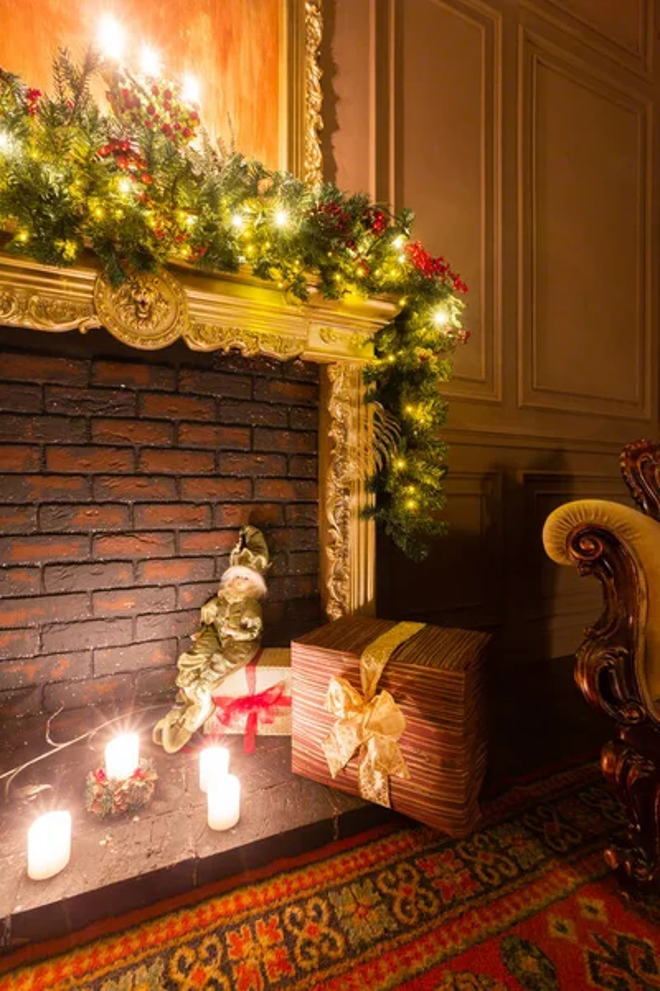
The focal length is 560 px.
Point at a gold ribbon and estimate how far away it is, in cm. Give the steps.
Location: (370, 720)
Edges: (362, 796), (383, 633)
Size in the image = sqrt((383 - 362)^2 + (796 - 633)^2) = 164 px
Real size ≈ 30.3 cm
Depth = focal length * real size / size in the image = 560 * 30.3 / 164 = 103.5 cm
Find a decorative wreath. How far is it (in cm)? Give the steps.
Location: (119, 791)
Edges: (84, 803), (157, 778)
Size in the image = sqrt((157 - 84)^2 + (803 - 778)^2) = 77 px
Real size ≈ 13.5 cm
Depth = focal length * real size / size in the image = 560 * 13.5 / 77 = 98.2 cm
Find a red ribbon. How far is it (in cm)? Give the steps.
Location: (251, 706)
Edges: (223, 727), (284, 682)
Size in the image = sqrt((284 - 223)^2 + (727 - 682)^2) = 76 px
Real size ≈ 16.5 cm
Depth = focal length * real size / size in the image = 560 * 16.5 / 76 = 121.6 cm
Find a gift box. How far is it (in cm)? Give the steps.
Location: (393, 715)
Edges: (309, 633), (477, 800)
Size in the image = sqrt((477 - 309)^2 + (800 - 633)^2) = 237 px
Real size ≈ 43.3 cm
Depth = focal length * real size / size in the image = 560 * 43.3 / 237 = 102.3 cm
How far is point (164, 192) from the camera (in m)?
1.11
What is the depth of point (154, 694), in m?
1.31
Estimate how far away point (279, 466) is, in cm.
144.0
